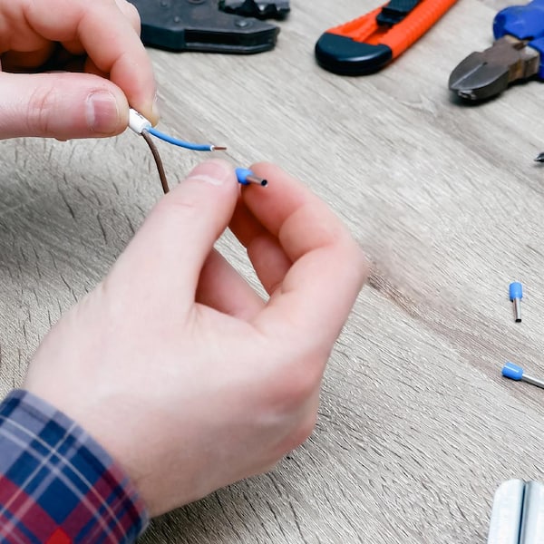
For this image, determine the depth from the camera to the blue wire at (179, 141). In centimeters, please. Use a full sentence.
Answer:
From the lens, the blue wire at (179, 141) is about 41.7 centimetres away.
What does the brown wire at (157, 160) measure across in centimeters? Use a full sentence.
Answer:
A grasp on the brown wire at (157, 160) requires a jaw opening of about 0.2 centimetres.
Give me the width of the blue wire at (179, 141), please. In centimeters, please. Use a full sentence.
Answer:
For the blue wire at (179, 141), the width is 0.3 centimetres.
